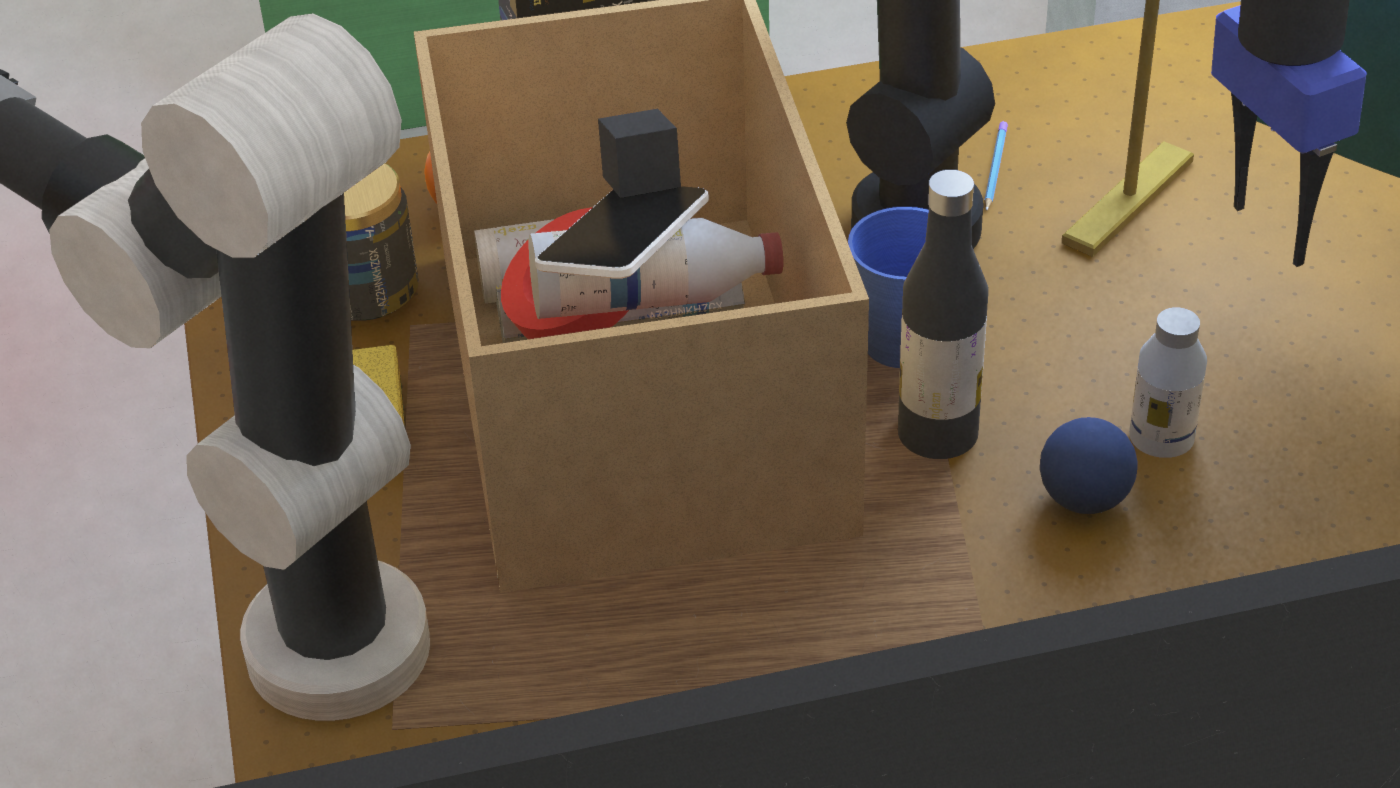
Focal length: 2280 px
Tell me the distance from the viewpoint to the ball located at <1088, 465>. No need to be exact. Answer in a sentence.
From the viewpoint of this photo, the ball located at <1088, 465> is 1.6 m away.

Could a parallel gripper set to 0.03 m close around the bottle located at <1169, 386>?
no

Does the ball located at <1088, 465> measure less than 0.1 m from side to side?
yes

